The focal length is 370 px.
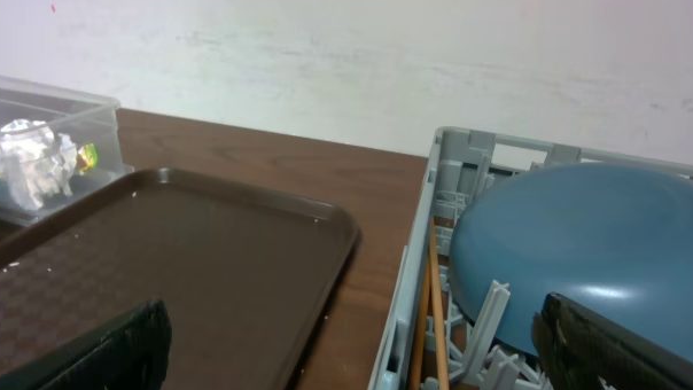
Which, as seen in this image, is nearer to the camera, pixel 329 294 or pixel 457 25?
pixel 329 294

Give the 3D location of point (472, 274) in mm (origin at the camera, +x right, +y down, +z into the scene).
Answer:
(89, 57, 265)

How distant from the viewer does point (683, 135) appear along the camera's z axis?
49.5 centimetres

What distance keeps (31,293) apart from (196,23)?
457mm

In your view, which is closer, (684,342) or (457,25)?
(684,342)

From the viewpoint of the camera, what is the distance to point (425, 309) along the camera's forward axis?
0.994 feet

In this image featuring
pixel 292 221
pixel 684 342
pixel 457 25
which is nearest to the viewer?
pixel 684 342

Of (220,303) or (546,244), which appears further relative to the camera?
(220,303)

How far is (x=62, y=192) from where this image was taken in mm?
393

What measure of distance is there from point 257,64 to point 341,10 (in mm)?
161

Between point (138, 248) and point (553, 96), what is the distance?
548 mm

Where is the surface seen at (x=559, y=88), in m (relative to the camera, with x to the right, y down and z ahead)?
(0.292, -0.146, 0.507)

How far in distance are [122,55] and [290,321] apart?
0.606 m

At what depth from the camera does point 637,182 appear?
0.905 ft

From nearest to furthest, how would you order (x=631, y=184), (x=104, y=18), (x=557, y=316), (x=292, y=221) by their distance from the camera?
1. (x=557, y=316)
2. (x=631, y=184)
3. (x=292, y=221)
4. (x=104, y=18)

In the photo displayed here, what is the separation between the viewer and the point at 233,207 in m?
0.440

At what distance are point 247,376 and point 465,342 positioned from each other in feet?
0.537

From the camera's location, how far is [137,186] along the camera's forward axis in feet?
1.495

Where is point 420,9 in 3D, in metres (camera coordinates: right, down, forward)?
(0.101, -0.254, 0.506)

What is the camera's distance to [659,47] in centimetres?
45.8

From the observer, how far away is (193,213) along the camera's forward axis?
0.423m

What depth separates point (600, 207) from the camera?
10.38 inches

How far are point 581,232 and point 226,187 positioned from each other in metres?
0.376
